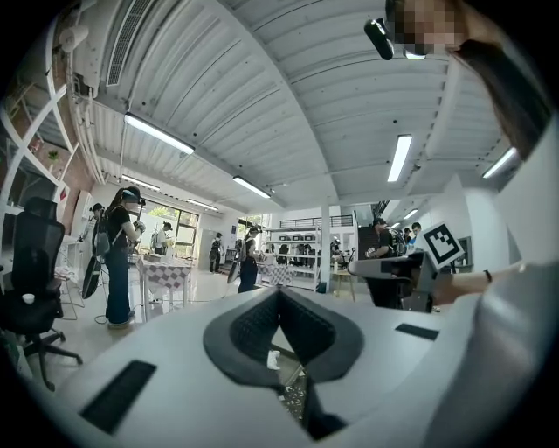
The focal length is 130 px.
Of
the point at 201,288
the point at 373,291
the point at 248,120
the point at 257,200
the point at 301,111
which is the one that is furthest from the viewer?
the point at 257,200

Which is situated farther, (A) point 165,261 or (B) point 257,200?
(B) point 257,200

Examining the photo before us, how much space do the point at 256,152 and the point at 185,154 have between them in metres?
1.561

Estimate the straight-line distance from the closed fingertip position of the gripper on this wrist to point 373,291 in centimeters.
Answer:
18.7

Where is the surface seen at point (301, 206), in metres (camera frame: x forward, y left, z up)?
(4.568, -0.802, 0.569)

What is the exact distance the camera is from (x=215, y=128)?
5.749 feet

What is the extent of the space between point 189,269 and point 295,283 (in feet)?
9.677

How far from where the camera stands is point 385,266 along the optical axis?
0.164 m

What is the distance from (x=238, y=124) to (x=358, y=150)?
2.110 metres

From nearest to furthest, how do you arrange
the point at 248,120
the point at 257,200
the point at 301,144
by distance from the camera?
the point at 248,120 < the point at 301,144 < the point at 257,200

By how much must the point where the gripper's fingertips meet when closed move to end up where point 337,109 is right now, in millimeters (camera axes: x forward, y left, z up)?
(1252, -781, 1579)

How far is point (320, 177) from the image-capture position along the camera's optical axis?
2.969m

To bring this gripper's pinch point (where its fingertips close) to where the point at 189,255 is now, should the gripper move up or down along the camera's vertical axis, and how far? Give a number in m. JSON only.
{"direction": "down", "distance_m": 1.235}

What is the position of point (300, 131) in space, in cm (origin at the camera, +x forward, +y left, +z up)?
(183.3, -33.4, 145.1)

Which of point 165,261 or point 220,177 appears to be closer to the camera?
point 165,261

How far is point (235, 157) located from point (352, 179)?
2.795 m

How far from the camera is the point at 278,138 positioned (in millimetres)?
2003

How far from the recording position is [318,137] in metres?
1.888

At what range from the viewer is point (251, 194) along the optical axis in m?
4.231

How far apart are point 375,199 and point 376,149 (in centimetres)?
185.8

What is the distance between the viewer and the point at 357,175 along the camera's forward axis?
9.010 ft

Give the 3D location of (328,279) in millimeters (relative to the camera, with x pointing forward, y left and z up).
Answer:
(3524, -1449, -1644)

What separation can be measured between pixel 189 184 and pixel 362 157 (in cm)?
462.3

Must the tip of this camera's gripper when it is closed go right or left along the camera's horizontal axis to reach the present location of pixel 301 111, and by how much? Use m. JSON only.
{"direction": "right", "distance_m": 0.267}

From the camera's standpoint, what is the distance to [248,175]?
3.157m

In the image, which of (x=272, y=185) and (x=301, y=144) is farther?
(x=272, y=185)

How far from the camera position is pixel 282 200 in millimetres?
4601
